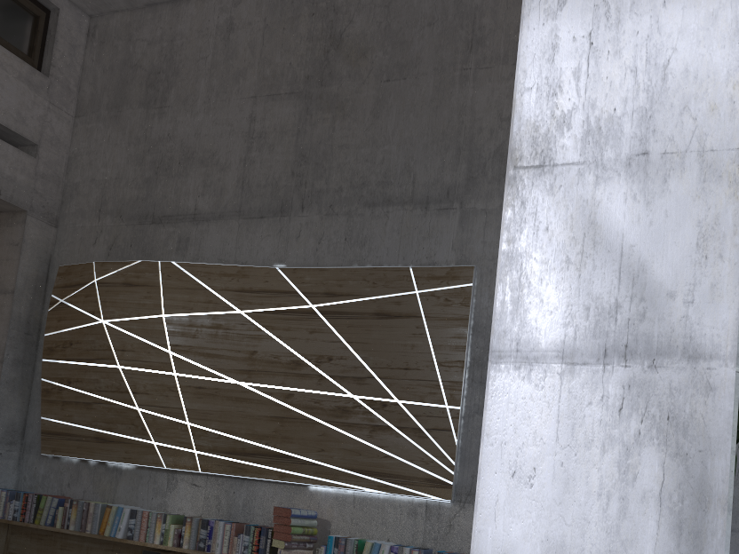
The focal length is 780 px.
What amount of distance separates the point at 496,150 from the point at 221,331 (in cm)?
226

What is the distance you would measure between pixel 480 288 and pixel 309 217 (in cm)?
141

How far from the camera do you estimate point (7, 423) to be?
240 inches

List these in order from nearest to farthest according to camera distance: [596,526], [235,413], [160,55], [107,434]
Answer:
[596,526]
[235,413]
[107,434]
[160,55]

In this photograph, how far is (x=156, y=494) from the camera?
5591 millimetres

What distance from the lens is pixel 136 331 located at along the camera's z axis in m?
5.69

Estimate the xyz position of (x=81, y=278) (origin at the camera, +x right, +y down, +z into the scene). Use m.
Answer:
(-2.23, 0.01, 6.08)

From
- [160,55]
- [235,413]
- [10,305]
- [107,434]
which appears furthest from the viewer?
[160,55]

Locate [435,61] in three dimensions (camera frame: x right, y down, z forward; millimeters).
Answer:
(455, -1458, 5681)

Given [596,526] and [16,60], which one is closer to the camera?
[596,526]

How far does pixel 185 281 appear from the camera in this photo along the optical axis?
18.9 feet

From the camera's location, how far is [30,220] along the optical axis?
6.46 meters

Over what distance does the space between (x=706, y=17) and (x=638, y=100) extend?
0.56 ft

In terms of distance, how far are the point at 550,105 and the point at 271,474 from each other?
13.8 ft

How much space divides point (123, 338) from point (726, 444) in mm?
5090

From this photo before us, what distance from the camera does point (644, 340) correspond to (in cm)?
129

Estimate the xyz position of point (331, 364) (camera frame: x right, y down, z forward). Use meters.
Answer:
(-0.26, 0.59, 5.29)

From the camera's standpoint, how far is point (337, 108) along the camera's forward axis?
19.4ft

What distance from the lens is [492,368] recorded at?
138 cm

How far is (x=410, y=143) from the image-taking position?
5.58 m

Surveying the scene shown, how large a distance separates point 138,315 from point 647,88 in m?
4.85

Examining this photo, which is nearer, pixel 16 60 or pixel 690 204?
pixel 690 204

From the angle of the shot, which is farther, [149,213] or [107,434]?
[149,213]
